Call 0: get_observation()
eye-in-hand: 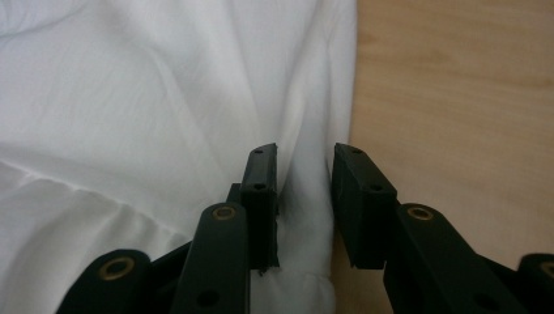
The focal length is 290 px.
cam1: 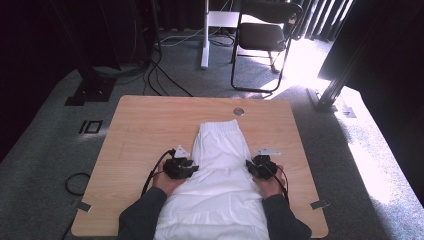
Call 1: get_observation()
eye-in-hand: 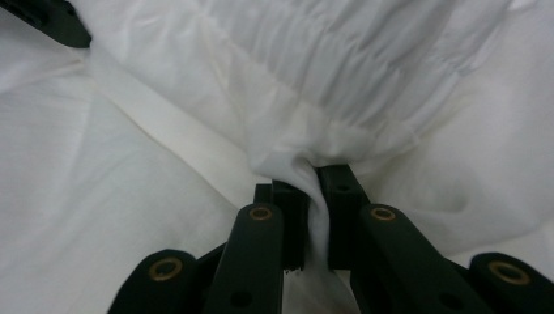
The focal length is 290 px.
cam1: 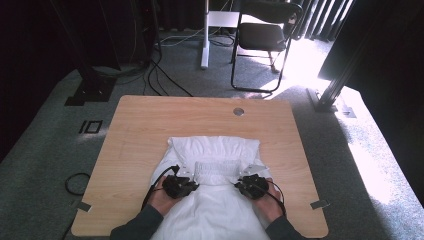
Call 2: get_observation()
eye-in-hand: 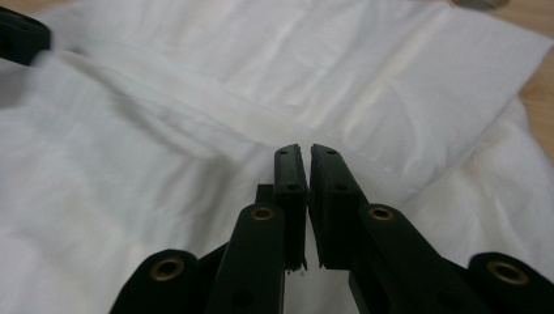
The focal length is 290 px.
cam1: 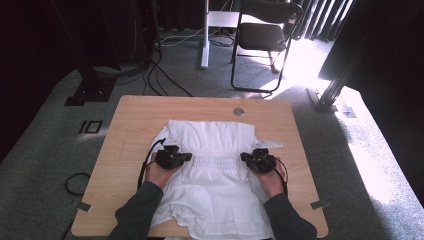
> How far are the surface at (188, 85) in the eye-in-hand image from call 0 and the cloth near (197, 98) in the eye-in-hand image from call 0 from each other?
It's about 11 millimetres.
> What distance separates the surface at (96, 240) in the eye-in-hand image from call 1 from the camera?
Approximately 127 millimetres.
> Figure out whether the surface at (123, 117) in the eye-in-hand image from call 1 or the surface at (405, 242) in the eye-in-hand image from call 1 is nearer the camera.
The surface at (405, 242) in the eye-in-hand image from call 1 is nearer the lens.
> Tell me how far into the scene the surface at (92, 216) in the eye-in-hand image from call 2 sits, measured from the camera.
About 172 millimetres.
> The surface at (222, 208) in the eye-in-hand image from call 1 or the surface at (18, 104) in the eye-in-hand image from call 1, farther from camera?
The surface at (18, 104) in the eye-in-hand image from call 1 is the farther one.
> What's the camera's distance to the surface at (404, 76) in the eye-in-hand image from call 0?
Close to 144 millimetres.
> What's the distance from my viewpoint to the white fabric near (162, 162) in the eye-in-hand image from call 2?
Looks like 179 millimetres.
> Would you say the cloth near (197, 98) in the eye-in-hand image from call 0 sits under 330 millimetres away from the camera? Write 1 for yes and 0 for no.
1
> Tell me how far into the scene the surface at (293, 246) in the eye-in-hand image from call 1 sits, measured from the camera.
The camera is 81 millimetres from the surface at (293, 246) in the eye-in-hand image from call 1.
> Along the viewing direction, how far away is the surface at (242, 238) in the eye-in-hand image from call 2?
It's 63 millimetres away.
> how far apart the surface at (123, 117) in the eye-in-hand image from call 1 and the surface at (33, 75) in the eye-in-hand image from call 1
Estimated: 60 millimetres.
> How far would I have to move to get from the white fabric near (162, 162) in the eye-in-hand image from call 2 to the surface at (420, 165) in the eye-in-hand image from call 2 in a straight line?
Straight line: 155 millimetres.
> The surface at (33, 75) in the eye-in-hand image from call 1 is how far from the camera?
166 millimetres, roughly.
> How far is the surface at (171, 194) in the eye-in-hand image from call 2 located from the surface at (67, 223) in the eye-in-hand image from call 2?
Around 66 millimetres.
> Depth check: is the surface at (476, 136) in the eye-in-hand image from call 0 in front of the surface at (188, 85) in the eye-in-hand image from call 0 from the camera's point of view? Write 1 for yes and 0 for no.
1
